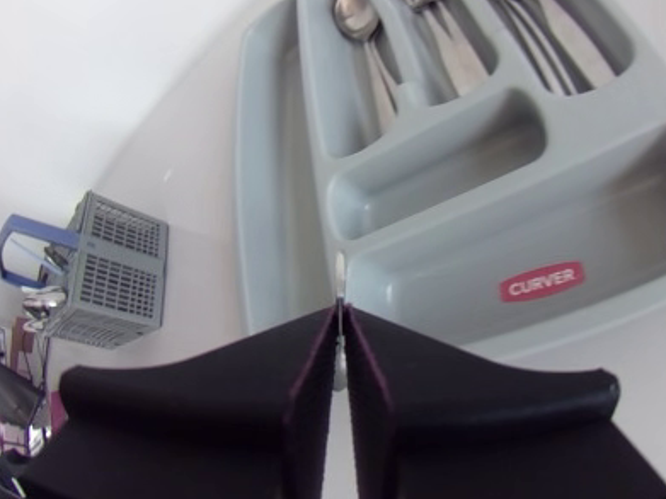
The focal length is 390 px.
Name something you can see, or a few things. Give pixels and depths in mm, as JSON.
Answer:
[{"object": "tray", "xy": [617, 198], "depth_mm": 143}]

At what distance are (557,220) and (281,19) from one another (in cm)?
32.5

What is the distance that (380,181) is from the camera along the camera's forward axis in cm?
22.2

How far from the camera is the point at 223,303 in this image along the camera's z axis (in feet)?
1.127

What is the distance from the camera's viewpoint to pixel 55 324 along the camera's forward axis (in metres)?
0.380

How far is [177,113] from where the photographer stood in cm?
60.3

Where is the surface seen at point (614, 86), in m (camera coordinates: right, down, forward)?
(0.122, -0.068, 0.124)

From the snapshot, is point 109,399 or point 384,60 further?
point 384,60

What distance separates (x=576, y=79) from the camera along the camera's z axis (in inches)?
6.77

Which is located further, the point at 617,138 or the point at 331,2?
the point at 331,2

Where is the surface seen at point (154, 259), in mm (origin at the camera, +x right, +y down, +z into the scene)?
(-216, 16, 434)

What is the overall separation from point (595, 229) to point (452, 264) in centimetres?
7.6

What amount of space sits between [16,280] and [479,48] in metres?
0.640

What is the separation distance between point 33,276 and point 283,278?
65.02 inches

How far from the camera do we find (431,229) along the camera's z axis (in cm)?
17.7

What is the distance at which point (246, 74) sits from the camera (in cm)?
33.3

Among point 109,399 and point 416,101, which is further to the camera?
point 416,101

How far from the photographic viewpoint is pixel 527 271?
169mm
